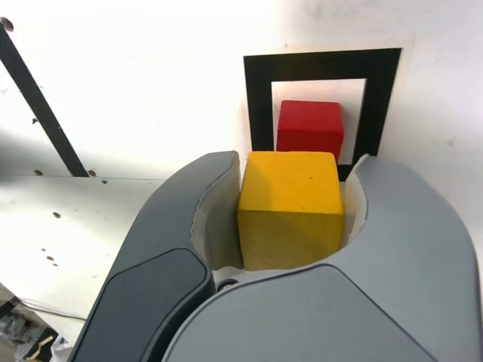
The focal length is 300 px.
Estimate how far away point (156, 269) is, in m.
0.071
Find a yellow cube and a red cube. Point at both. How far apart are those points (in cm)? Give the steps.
Yellow cube: at (290, 209), depth ≈ 10.3 cm
Red cube: at (311, 126), depth ≈ 17.9 cm
Difference across the image ≈ 5.0 cm
Depth difference = 17.9 - 10.3 = 7.6 cm
Total distance = √(difference across the image² + depth difference²) = √(5.0² + 7.6²) = 9.1 cm
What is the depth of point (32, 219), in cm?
36.7
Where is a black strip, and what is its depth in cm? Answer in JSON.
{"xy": [72, 162], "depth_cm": 28.7}
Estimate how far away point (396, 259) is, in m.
0.062
